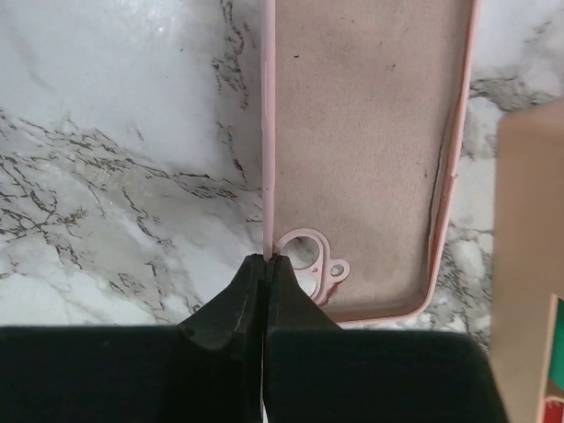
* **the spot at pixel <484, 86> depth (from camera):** 17.0 cm
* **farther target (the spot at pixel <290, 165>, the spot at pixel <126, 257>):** the spot at pixel <126, 257>
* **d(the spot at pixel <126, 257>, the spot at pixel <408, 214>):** 12.8 cm
